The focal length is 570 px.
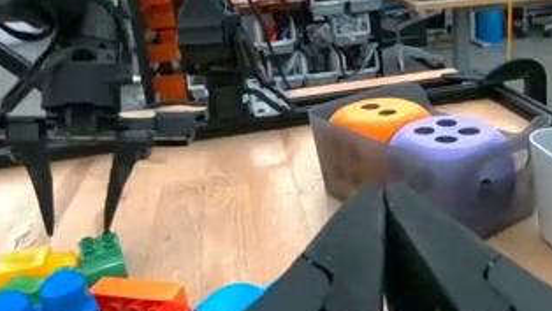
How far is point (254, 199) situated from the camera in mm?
574

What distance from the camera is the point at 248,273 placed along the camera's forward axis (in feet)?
1.497

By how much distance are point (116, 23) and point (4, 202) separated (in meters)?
0.274

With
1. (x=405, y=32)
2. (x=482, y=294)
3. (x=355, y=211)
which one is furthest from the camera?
(x=405, y=32)

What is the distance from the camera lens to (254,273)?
1.493 feet

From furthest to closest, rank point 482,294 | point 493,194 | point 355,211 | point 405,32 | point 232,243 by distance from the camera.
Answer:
point 405,32, point 232,243, point 493,194, point 355,211, point 482,294

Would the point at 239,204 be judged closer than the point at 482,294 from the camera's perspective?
No

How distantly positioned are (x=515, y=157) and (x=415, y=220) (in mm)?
388

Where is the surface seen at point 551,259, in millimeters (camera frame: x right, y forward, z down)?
(205, 414, 77)

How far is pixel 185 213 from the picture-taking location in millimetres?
565

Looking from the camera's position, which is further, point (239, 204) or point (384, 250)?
point (239, 204)

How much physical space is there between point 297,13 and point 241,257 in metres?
2.057

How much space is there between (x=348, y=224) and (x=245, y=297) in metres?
0.300

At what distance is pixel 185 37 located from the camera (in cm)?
70.3

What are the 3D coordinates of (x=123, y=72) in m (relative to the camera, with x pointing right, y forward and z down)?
(-0.119, 0.454, -0.065)

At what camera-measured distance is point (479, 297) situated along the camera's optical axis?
6.2 centimetres

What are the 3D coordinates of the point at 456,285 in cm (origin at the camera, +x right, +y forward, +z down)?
(2.1, 6.5, 1.5)

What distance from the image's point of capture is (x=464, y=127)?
455mm

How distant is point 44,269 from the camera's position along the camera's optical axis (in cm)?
43.9

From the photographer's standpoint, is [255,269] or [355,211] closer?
[355,211]

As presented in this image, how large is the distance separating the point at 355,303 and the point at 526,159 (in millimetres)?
426

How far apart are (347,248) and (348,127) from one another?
17.12 inches

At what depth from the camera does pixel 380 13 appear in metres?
2.546
